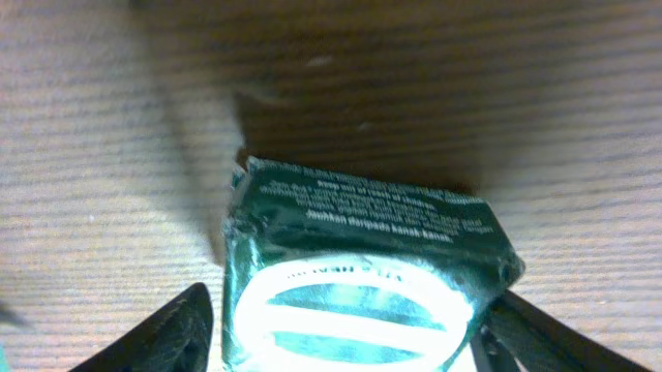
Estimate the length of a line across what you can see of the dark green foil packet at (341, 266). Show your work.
True span ≈ 6.1 cm
Opposite edges: (226, 264), (523, 270)
Span in the image = √((523 − 226)² + (270 − 264)²) = 297 px
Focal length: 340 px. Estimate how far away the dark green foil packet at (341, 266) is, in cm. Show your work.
Depth = focal length × true span / span in the image = 340 × 6.1 / 297 = 7.0 cm
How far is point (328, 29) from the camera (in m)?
0.068
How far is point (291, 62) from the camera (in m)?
0.071
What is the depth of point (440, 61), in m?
0.070
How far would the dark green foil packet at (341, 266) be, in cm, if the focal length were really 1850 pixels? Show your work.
Depth = focal length × true span / span in the image = 1850 × 6.1 / 297 = 38.0 cm
